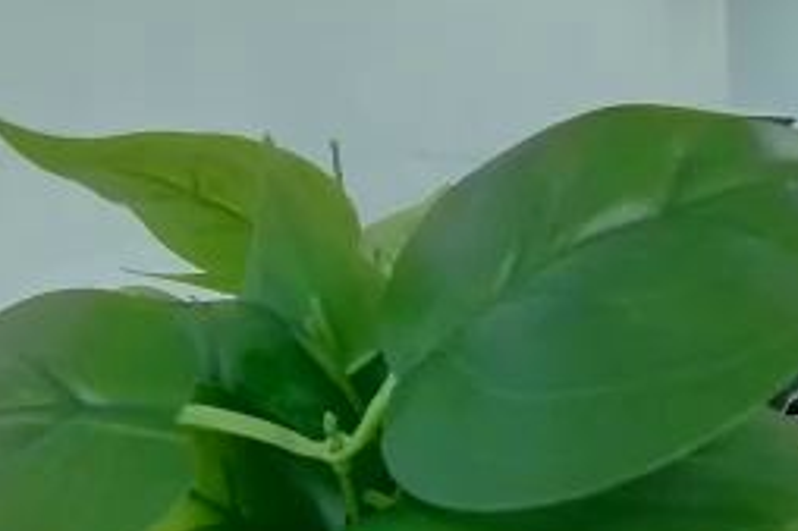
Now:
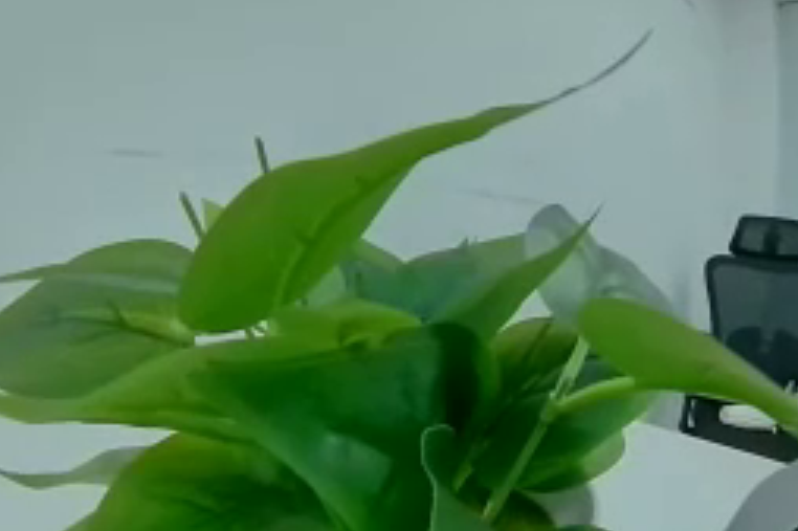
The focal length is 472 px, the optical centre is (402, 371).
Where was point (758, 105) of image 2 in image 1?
[707, 53]
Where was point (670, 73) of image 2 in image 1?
[617, 24]
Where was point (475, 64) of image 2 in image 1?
[414, 21]
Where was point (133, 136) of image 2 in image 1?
[68, 117]
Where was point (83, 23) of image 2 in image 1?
[11, 7]
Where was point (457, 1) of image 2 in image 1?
out of view
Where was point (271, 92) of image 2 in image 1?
[205, 62]
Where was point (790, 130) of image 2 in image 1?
[739, 78]
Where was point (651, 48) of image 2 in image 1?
out of view
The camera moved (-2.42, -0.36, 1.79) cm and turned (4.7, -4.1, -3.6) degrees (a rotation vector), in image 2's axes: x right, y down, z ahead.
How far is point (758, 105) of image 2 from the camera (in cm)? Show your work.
Match in image 1: (707, 53)
Lens distortion: too large to triangulate
Depth ≈ 184.4 cm
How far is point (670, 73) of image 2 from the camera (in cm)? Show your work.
Match in image 1: (617, 24)
Lens distortion: too large to triangulate
Depth ≈ 158.6 cm
